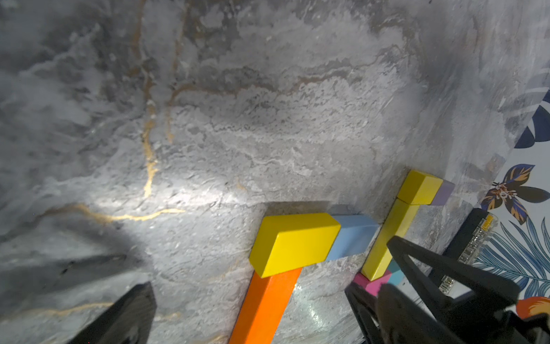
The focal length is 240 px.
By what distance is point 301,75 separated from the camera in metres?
0.11

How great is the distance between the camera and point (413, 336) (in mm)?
79

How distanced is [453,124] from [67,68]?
0.32 m

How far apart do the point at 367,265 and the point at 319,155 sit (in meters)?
0.18

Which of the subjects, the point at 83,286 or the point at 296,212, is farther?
the point at 296,212

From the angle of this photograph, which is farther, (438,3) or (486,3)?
(486,3)

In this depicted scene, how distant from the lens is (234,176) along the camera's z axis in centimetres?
11.3

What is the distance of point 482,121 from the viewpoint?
1.066 ft

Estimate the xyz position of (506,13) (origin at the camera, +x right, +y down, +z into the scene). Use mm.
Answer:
(220, -141, 230)

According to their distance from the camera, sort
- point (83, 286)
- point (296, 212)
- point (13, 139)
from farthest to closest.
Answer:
point (296, 212)
point (83, 286)
point (13, 139)

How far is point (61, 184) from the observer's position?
73 mm

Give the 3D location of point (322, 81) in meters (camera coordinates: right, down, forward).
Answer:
(0.024, -0.044, 0.122)

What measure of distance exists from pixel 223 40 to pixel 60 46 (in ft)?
0.16

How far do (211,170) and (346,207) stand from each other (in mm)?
126

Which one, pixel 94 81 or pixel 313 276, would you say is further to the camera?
pixel 313 276

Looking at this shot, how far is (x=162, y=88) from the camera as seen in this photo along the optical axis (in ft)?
0.26

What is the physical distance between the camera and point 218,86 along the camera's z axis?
9.1 centimetres

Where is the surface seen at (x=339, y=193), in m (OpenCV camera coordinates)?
(0.047, 0.014, 0.178)

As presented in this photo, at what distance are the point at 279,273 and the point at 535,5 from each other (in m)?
0.39

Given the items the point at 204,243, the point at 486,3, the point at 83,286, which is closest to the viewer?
the point at 83,286

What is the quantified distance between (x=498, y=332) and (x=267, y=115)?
0.731 ft

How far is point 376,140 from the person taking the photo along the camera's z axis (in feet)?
0.59

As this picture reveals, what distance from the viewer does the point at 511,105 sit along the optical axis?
389mm
